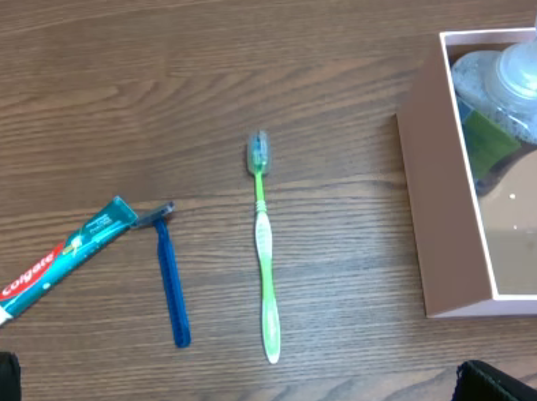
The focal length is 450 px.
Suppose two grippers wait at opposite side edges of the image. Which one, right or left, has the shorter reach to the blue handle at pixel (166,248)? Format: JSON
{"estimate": "left"}
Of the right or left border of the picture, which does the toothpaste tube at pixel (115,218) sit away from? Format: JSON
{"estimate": "right"}
